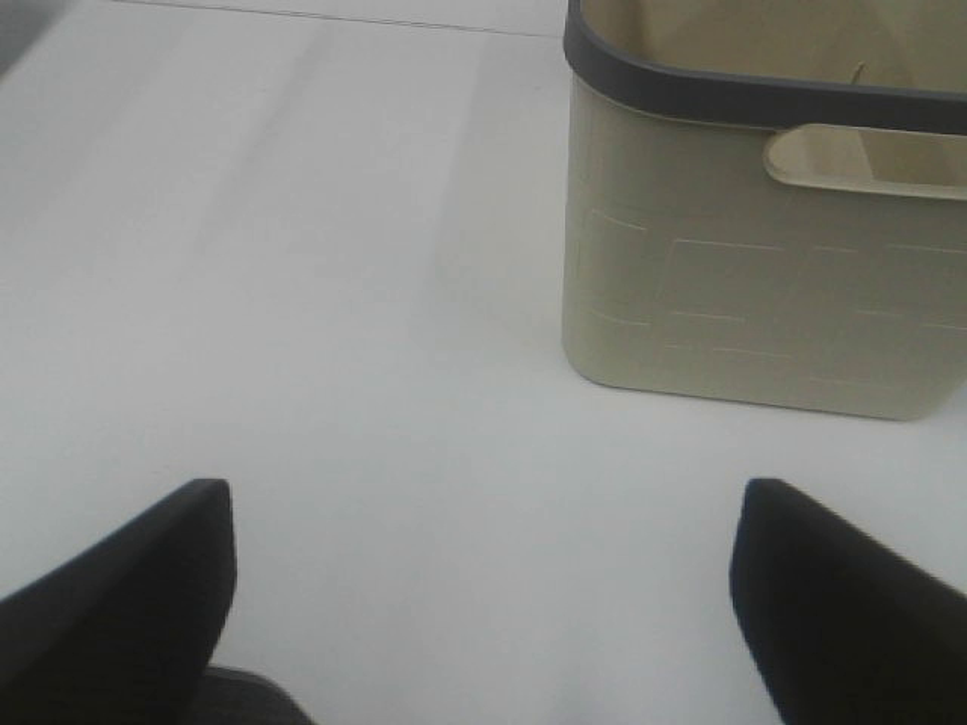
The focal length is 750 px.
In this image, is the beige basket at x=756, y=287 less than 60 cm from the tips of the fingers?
Yes.
